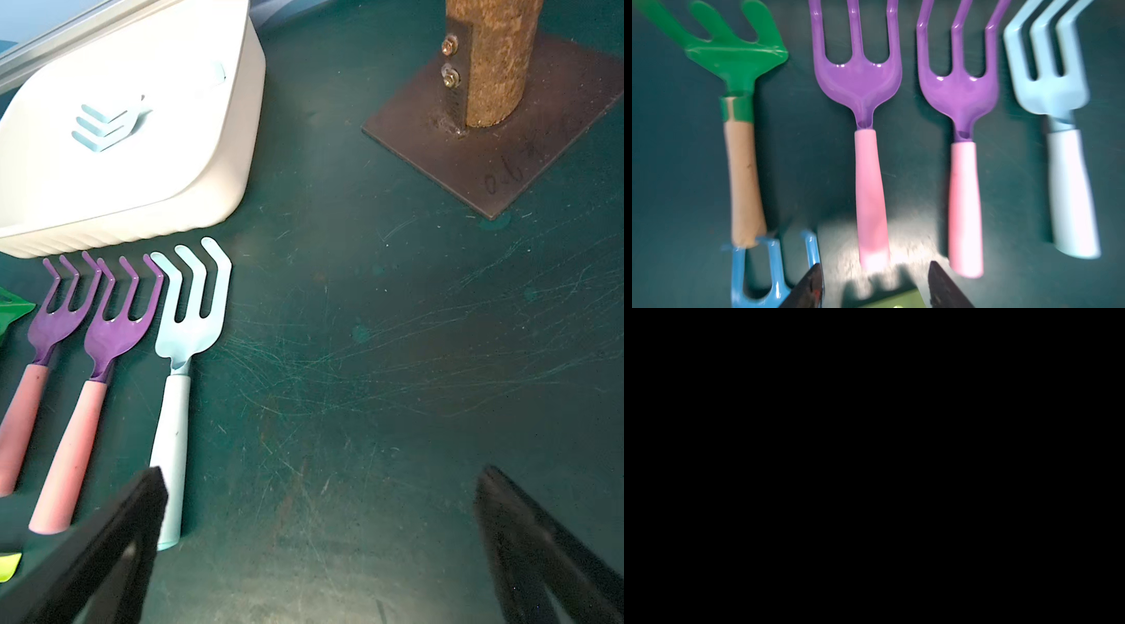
How far would the fingers have to move in a straight line to touch the green rake at [738, 61], in millimeters? Return JSON.
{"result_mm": 162}
How far is it, along the gripper's heading, from the fingertips to the pink handle at [872, 202], in millimeters? Return JSON.
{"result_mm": 42}
Operator question: how far should I jog the arm left/right and up/down to center on the pink handle at [872, 202], in millimeters? Return JSON. Use signs: + is left and up.
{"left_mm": 3, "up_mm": 1}
